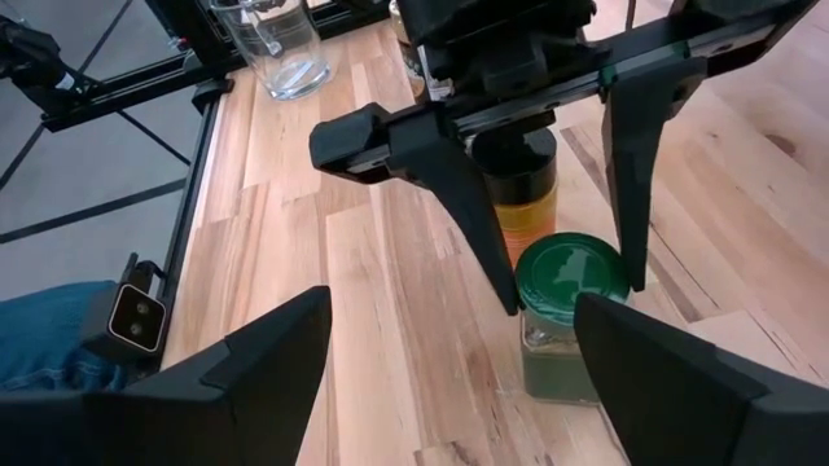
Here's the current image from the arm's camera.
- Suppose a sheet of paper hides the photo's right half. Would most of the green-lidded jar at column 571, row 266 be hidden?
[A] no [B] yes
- [B]
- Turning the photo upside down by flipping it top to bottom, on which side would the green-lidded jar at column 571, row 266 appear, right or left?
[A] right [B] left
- [A]
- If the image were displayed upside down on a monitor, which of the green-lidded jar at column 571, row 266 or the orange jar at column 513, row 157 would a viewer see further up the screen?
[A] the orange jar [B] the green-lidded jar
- [B]
